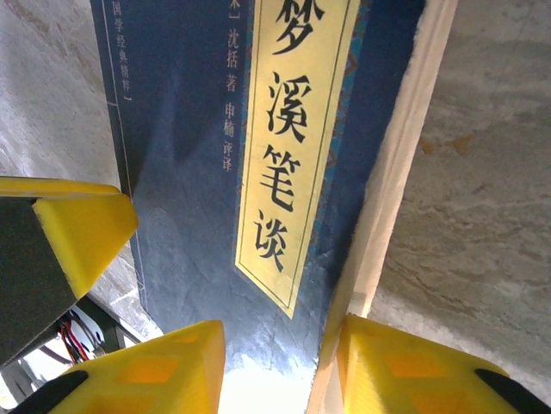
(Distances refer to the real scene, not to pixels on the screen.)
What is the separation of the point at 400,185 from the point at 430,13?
0.128 ft

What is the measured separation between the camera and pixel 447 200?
3.32 inches

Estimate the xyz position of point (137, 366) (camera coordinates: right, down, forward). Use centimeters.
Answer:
(-2.9, 3.4, 7.0)

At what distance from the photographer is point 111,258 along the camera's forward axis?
0.12 metres

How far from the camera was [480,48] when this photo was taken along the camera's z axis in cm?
7.0

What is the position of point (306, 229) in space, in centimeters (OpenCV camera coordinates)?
(0.8, 0.6, 9.3)

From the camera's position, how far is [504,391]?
0.06 meters

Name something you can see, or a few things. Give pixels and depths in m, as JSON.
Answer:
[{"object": "cover", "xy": [189, 129], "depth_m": 0.119}]

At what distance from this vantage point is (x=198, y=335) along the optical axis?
0.08 meters

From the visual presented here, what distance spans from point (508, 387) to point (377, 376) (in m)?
0.02

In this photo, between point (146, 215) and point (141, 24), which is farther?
point (146, 215)

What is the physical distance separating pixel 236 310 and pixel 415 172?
9.0 centimetres

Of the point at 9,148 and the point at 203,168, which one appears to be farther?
the point at 9,148

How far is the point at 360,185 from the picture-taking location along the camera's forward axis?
7.9 cm

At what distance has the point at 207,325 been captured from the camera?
3.36 inches

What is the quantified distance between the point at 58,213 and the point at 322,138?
85mm

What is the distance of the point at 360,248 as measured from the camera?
0.09 metres

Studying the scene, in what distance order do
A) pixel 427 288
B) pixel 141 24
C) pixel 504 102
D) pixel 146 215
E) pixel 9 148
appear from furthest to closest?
pixel 9 148
pixel 146 215
pixel 141 24
pixel 427 288
pixel 504 102
